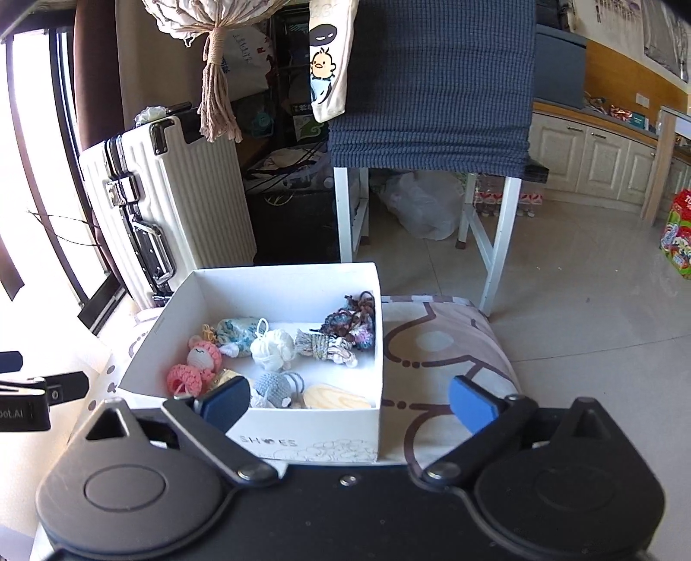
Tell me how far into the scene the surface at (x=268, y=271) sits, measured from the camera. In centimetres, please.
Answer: 47.4 centimetres
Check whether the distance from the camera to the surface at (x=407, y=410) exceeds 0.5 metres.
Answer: no
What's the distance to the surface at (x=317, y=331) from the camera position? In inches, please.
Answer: 18.0 inches
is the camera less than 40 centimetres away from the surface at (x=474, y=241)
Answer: no
